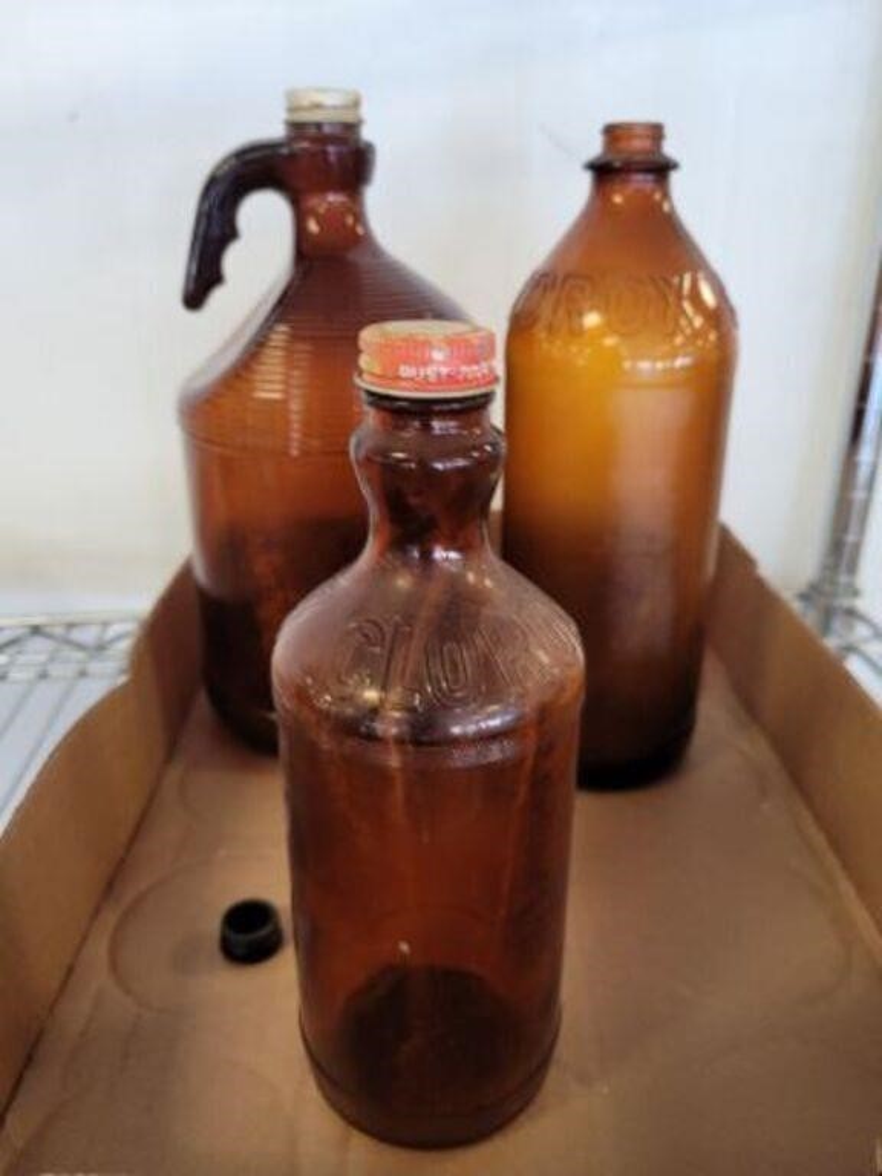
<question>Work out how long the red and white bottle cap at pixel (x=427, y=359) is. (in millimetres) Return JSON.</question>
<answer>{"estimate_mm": 40}</answer>
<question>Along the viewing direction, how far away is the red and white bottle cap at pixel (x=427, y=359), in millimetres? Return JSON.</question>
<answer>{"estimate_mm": 465}</answer>
